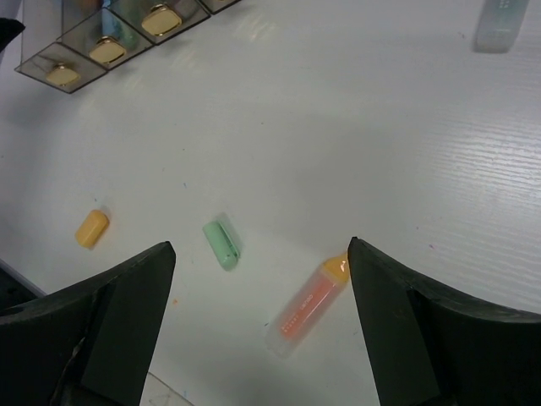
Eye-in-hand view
Operator: What is the current distance between the fingertips and the pink-orange marker in cm?
Robot: 11.3 cm
